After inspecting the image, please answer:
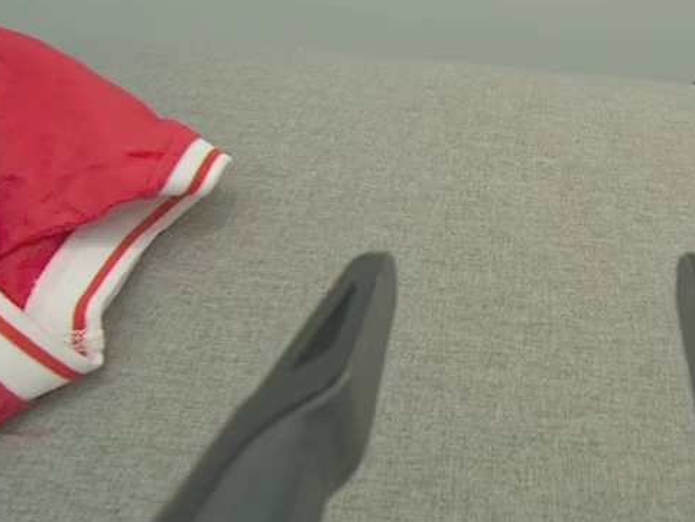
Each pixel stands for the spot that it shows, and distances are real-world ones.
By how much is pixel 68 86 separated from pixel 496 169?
0.536ft

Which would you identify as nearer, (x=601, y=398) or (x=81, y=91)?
(x=601, y=398)

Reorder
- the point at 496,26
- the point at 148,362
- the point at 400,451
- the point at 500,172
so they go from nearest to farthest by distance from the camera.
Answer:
the point at 400,451, the point at 148,362, the point at 500,172, the point at 496,26

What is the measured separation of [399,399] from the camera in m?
0.219

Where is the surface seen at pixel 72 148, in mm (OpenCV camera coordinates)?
(-89, -38, 260)

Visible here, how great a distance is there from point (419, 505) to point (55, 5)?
69.5 cm

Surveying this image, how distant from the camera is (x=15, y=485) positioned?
21.4 cm

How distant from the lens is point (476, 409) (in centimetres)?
21.3

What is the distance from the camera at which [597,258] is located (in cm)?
25.7

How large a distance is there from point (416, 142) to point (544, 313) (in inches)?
4.64

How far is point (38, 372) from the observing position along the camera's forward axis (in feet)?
0.729

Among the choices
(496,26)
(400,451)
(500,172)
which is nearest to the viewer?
(400,451)

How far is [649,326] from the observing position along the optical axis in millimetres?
229

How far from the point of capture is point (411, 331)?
23.8cm

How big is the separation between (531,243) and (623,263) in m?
0.036

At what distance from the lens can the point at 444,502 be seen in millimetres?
194

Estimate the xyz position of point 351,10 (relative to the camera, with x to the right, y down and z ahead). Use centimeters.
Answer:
(0.5, -23.4, 67.0)

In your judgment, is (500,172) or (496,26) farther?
(496,26)

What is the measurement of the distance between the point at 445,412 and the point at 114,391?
3.91 inches

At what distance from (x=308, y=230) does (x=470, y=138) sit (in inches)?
3.72

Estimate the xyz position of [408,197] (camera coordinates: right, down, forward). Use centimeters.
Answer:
(2.5, -2.6, 29.4)

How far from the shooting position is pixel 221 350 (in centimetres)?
24.1

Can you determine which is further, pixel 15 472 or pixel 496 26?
pixel 496 26
